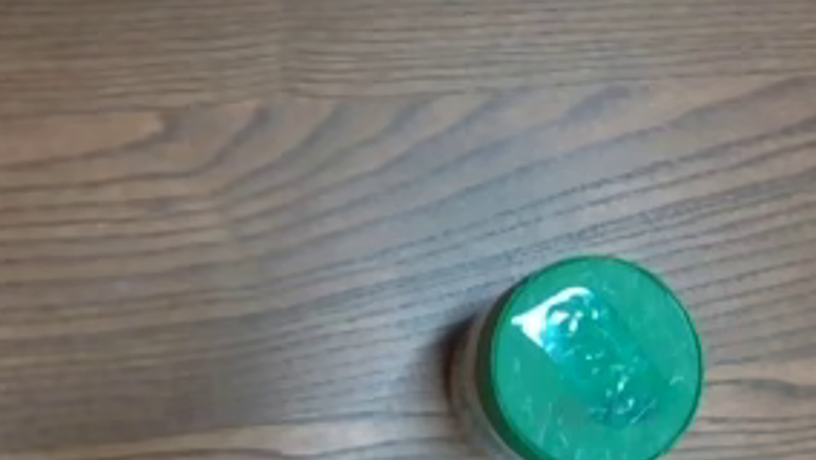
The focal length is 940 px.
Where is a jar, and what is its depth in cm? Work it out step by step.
Location: (576, 357)
Edge pixels: (506, 451), (668, 288)
Size in pixels = sqrt((668 - 506)**2 + (451 - 288)**2) = 230 px
Actual size ~ 6.8 cm
Depth = focal length * actual size / size in pixels = 940 * 6.8 / 230 = 27.8 cm
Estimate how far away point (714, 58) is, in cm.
39.4
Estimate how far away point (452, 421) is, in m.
0.349
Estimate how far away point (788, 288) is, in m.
0.379
